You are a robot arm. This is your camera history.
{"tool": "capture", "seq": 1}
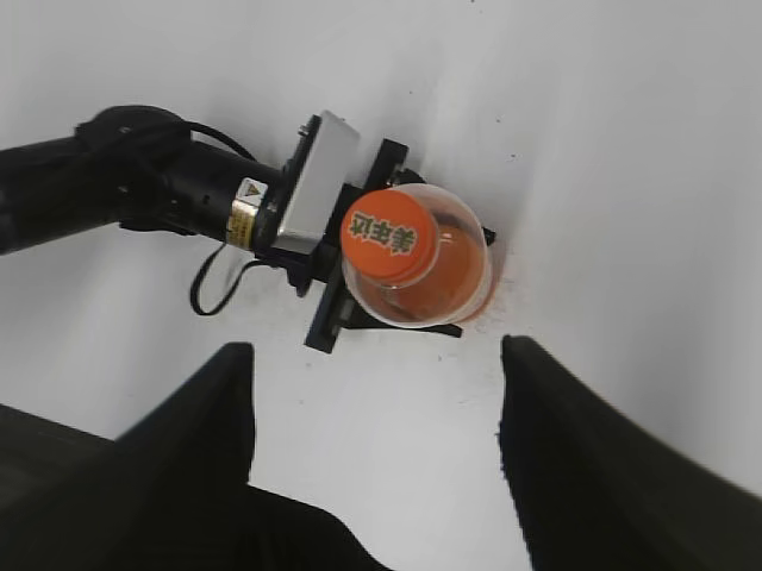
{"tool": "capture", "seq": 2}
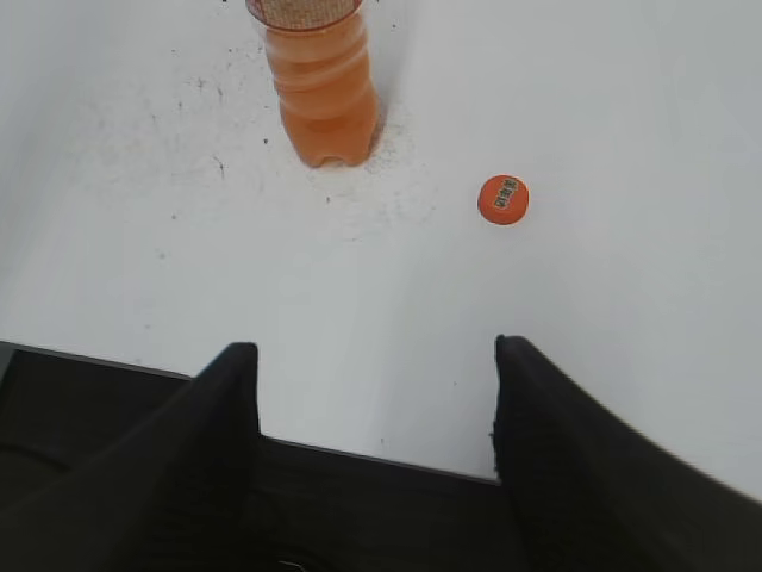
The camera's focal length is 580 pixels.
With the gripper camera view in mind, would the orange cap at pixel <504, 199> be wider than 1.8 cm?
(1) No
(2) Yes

(2)

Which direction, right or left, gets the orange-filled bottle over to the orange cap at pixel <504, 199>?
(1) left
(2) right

(2)

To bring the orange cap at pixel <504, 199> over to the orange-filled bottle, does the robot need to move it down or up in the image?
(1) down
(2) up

(2)

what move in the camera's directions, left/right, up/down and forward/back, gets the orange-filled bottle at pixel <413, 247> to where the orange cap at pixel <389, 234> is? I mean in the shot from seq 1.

0.7 cm to the left, 0.4 cm up and 0.1 cm forward

